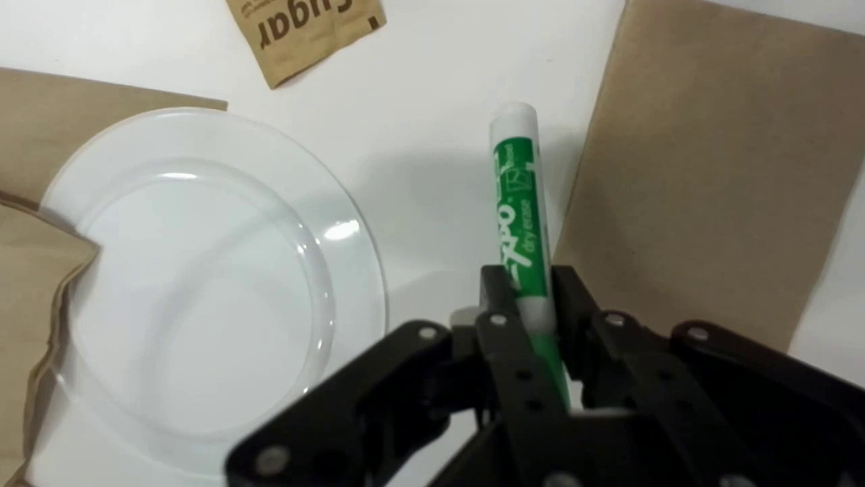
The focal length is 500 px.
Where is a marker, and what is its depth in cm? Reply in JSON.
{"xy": [521, 207], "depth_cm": 16.8}
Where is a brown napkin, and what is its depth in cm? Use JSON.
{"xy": [725, 149], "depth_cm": 20.6}
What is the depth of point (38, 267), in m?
0.241
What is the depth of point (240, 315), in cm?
23.9
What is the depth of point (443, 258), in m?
0.227
